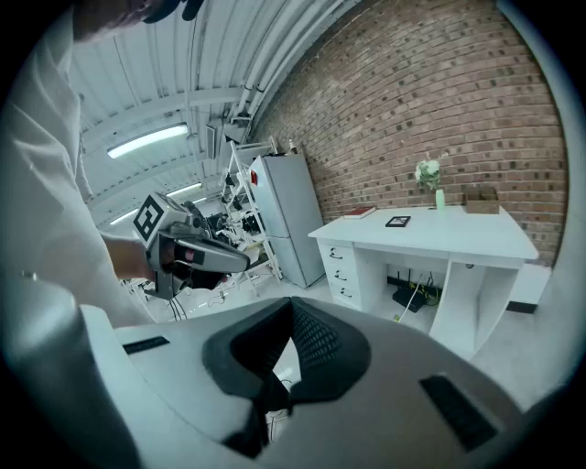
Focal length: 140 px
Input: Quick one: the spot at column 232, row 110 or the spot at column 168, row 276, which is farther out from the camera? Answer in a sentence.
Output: Of the spot at column 168, row 276 and the spot at column 232, row 110, the more distant from the viewpoint is the spot at column 232, row 110.
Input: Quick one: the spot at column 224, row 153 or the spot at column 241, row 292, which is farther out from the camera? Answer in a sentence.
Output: Measured from the camera, the farther of the spot at column 241, row 292 and the spot at column 224, row 153 is the spot at column 224, row 153.
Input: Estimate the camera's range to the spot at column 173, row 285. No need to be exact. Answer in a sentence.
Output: The camera sees the spot at column 173, row 285 at a depth of 19 cm.
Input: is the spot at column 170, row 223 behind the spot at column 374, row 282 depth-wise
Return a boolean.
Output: false
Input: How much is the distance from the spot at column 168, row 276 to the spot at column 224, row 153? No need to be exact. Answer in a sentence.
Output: The spot at column 168, row 276 and the spot at column 224, row 153 sit about 311 cm from each other.
